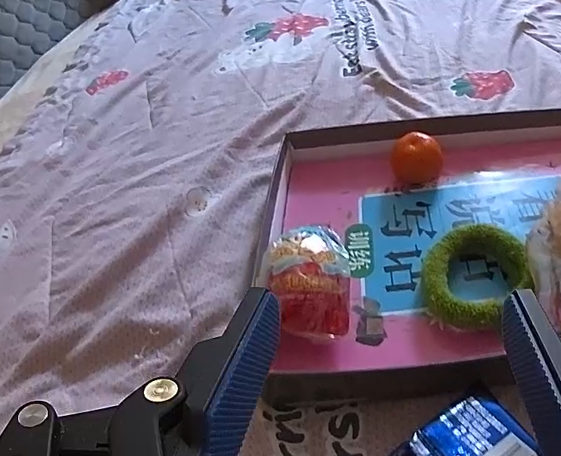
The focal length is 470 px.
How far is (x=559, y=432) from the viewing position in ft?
0.222

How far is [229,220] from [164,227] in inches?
2.10

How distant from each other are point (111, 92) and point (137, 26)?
0.233 meters

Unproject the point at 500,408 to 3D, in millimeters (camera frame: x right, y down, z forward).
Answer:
(100, 91, 196)

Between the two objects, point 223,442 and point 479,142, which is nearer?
point 223,442

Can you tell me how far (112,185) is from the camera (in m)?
0.430

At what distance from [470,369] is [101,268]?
0.272 m

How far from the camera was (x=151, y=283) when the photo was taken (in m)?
0.331

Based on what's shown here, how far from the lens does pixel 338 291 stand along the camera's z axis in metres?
0.257

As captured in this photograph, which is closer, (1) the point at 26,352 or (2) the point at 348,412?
(2) the point at 348,412

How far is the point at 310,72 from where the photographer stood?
1.689ft

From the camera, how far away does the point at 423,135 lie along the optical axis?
350 millimetres

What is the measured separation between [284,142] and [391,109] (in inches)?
4.98

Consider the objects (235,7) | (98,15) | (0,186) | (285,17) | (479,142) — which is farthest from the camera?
(98,15)

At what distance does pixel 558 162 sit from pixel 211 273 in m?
0.289

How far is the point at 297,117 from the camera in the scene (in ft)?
1.491

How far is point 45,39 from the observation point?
33.17 inches

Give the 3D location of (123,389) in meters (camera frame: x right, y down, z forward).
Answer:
(-0.105, 0.104, 0.279)

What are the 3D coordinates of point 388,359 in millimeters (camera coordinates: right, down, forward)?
(58, 75, 253)

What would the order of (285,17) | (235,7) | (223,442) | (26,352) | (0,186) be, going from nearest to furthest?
(223,442)
(26,352)
(0,186)
(285,17)
(235,7)

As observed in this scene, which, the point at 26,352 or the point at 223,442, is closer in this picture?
the point at 223,442

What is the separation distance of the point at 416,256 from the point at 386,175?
0.301ft

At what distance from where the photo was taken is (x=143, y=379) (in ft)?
0.932
